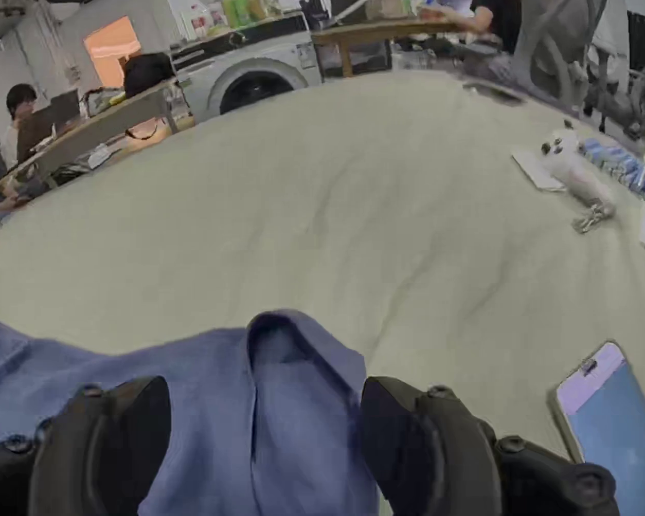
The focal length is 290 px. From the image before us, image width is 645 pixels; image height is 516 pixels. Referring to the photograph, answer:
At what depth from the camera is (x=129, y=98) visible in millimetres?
886

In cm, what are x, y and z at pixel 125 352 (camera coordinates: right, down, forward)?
(-16.5, 8.5, 20.3)

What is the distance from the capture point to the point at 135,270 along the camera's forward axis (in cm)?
28.6

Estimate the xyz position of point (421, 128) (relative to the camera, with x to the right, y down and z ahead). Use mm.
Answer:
(166, -204, 430)

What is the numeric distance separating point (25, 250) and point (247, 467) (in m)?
0.694

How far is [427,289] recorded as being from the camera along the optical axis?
0.210 meters

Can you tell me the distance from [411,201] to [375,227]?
5.5 cm

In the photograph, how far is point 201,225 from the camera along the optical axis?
32.7 centimetres

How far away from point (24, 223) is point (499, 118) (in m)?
1.270

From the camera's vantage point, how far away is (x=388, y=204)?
29.2cm

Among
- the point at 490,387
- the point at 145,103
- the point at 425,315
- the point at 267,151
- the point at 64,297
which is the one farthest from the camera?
the point at 145,103

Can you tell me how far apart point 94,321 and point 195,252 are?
0.136 metres

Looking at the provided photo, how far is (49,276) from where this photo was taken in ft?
1.026

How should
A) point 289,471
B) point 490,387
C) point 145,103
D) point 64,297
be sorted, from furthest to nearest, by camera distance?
1. point 145,103
2. point 64,297
3. point 490,387
4. point 289,471

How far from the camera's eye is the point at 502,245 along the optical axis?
8.87 inches

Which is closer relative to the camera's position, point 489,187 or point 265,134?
point 489,187

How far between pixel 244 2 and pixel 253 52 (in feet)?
0.734

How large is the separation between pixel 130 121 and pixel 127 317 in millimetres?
1147

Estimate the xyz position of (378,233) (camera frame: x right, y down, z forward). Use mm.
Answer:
(51, -22, 263)

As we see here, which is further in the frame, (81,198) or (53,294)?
(81,198)

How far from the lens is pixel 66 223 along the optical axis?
0.458 m

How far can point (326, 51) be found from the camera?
1.045m

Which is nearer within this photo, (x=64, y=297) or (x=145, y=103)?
(x=64, y=297)
